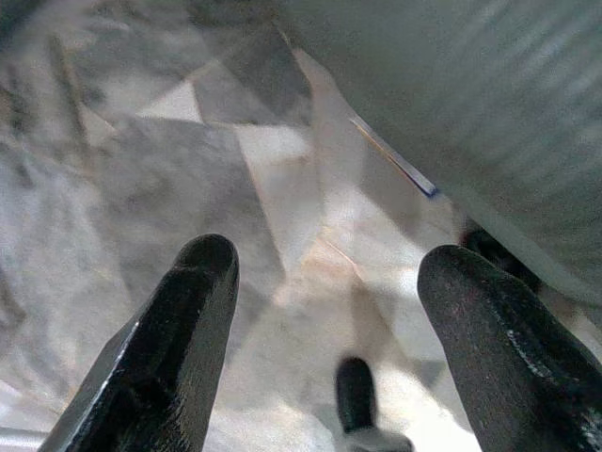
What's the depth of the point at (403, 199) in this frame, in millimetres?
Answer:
706 millimetres
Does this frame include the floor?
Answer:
yes
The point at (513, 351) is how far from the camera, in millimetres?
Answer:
64 millimetres
